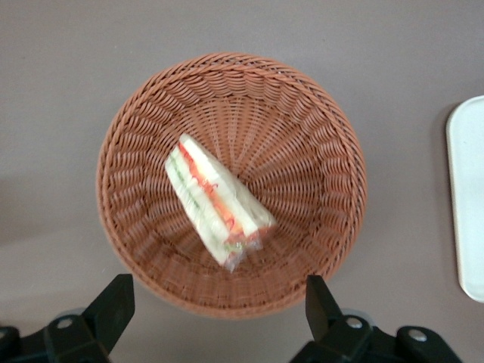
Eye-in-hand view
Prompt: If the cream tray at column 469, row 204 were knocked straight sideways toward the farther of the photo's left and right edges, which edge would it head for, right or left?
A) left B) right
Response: A

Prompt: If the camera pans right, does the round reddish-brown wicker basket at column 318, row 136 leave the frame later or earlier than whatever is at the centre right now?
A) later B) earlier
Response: A

